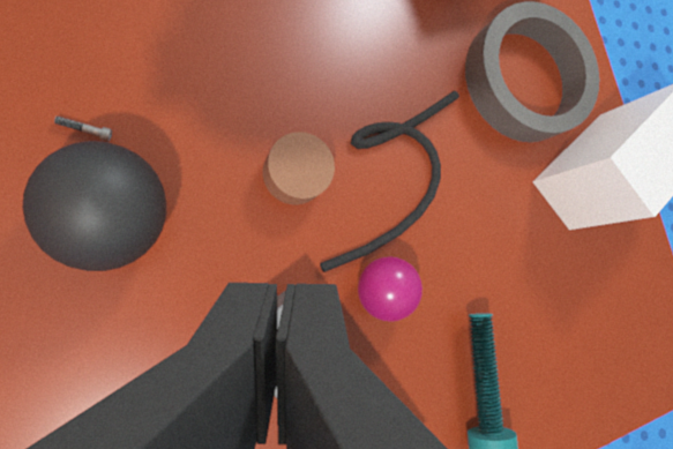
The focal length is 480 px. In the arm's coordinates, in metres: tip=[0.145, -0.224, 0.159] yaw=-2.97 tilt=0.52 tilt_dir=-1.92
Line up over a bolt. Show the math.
Bolt: pixel (84, 128)
Where the gripper would land: (225, 304)
Error right in the image ≈ -0.084 m
Error up in the image ≈ 0.100 m
Image right, in the arm's axes = (cos(yaw), sin(yaw)) = (cos(-2.97), sin(-2.97)) = (-0.985, -0.171)
Image up, in the arm's axes = (-sin(yaw), cos(yaw)) = (0.171, -0.985)
Move = error right · image right + error up · image up = -0.084 · (-0.985, -0.171) + 0.100 · (0.171, -0.985) = (0.100, -0.084) m
Target = tip + move = (0.145, -0.224) + (0.100, -0.084) = (0.245, -0.308) m
Distance to move = √(0.100² + (-0.084)²) = 0.131 m
Already lined up (within 0.02 m)? 0.131 ≥ 0.02, so no
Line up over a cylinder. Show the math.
Cylinder: pixel (298, 167)
Where the gripper would land: (225, 304)
Error right in the image ≈ 0.038 m
Error up in the image ≈ 0.083 m
Image right, in the arm's axes = (cos(yaw), sin(yaw)) = (cos(-2.97), sin(-2.97)) = (-0.985, -0.171)
Image up, in the arm's axes = (-sin(yaw), cos(yaw)) = (0.171, -0.985)
Move = error right · image right + error up · image up = 0.038 · (-0.985, -0.171) + 0.083 · (0.171, -0.985) = (-0.023, -0.088) m
Target = tip + move = (0.145, -0.224) + (-0.023, -0.088) = (0.122, -0.312) m
Distance to move = √((-0.023)² + (-0.088)²) = 0.091 m
Already lined up (within 0.02 m)? 0.091 ≥ 0.02, so no
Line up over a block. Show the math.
Block: pixel (625, 161)
Where the gripper would land: (225, 304)
Error right in the image ≈ 0.235 m
Error up in the image ≈ 0.093 m
Image right, in the arm's axes = (cos(yaw), sin(yaw)) = (cos(-2.97), sin(-2.97)) = (-0.985, -0.171)
Image up, in the arm's axes = (-sin(yaw), cos(yaw)) = (0.171, -0.985)
Move = error right · image right + error up · image up = 0.235 · (-0.985, -0.171) + 0.093 · (0.171, -0.985) = (-0.216, -0.132) m
Target = tip + move = (0.145, -0.224) + (-0.216, -0.132) = (-0.071, -0.356) m
Distance to move = √((-0.216)² + (-0.132)²) = 0.253 m
Already lined up (within 0.02 m)? 0.253 ≥ 0.02, so no
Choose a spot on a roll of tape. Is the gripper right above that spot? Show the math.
Roll of tape: pixel (565, 55)
Where the gripper would land: (225, 304)
Error right in the image ≈ 0.251 m
Error up in the image ≈ 0.195 m
Image right, in the arm's axes = (cos(yaw), sin(yaw)) = (cos(-2.97), sin(-2.97)) = (-0.985, -0.171)
Image up, in the arm's axes = (-sin(yaw), cos(yaw)) = (0.171, -0.985)
Move = error right · image right + error up · image up = 0.251 · (-0.985, -0.171) + 0.195 · (0.171, -0.985) = (-0.214, -0.235) m
Target = tip + move = (0.145, -0.224) + (-0.214, -0.235) = (-0.069, -0.459) m
Distance to move = √((-0.214)² + (-0.235)²) = 0.318 m
Lined up (within 0.02 m)? 0.318 ≥ 0.02, so no
